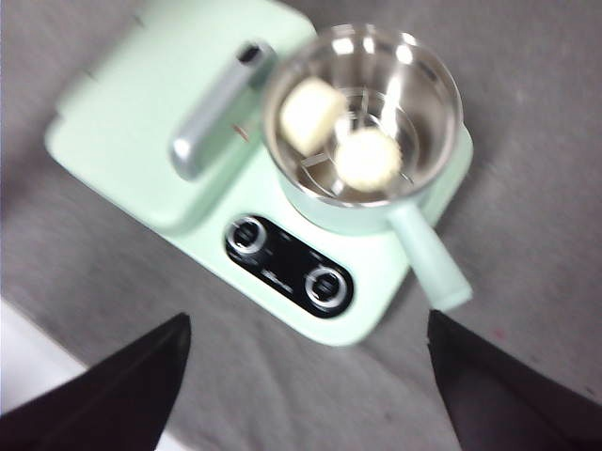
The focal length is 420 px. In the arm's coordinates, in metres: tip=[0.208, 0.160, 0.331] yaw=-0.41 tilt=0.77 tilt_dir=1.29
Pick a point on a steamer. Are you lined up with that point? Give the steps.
Steamer: at (362, 117)
Where the gripper would land, going straight down: (344, 377)
Gap right in the image ≈ 0.025 m
Gap up in the image ≈ 0.215 m
Image right, in the arm's axes = (cos(yaw), sin(yaw)) = (cos(-0.41), sin(-0.41)) = (0.917, -0.399)
Image up, in the arm's axes = (-sin(yaw), cos(yaw)) = (0.399, 0.917)
Move = gap right × image right + gap up × image up = 0.025 × (0.917, -0.399) + 0.215 × (0.399, 0.917) = (0.109, 0.187) m
New position = tip + move = (0.208, 0.160) + (0.109, 0.187) = (0.317, 0.347) m
Length of the move = √(0.109² + 0.187²) = 0.216 m
Lined up (within 0.02 m)? 0.216 ≥ 0.02, so no
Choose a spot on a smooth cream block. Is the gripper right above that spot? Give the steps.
Smooth cream block: at (311, 114)
Where the gripper would land, going straight down: (344, 377)
Gap right in the image ≈ -0.017 m
Gap up in the image ≈ 0.198 m
Image right, in the arm's axes = (cos(yaw), sin(yaw)) = (cos(-0.41), sin(-0.41)) = (0.917, -0.399)
Image up, in the arm's axes = (-sin(yaw), cos(yaw)) = (0.399, 0.917)
Move = gap right × image right + gap up × image up = -0.017 × (0.917, -0.399) + 0.198 × (0.399, 0.917) = (0.063, 0.188) m
New position = tip + move = (0.208, 0.160) + (0.063, 0.188) = (0.271, 0.348) m
Length of the move = √(0.063² + 0.188²) = 0.198 m
Lined up (within 0.02 m)? 0.198 ≥ 0.02, so no
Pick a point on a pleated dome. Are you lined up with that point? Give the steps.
Pleated dome: at (368, 159)
Where the gripper would land, going straight down: (344, 377)
Gap right in the image ≈ 0.027 m
Gap up in the image ≈ 0.159 m
Image right, in the arm's axes = (cos(yaw), sin(yaw)) = (cos(-0.41), sin(-0.41)) = (0.917, -0.399)
Image up, in the arm's axes = (-sin(yaw), cos(yaw)) = (0.399, 0.917)
Move = gap right × image right + gap up × image up = 0.027 × (0.917, -0.399) + 0.159 × (0.399, 0.917) = (0.088, 0.135) m
New position = tip + move = (0.208, 0.160) + (0.088, 0.135) = (0.296, 0.295) m
Length of the move = √(0.088² + 0.135²) = 0.161 m
Lined up (within 0.02 m)? 0.161 ≥ 0.02, so no
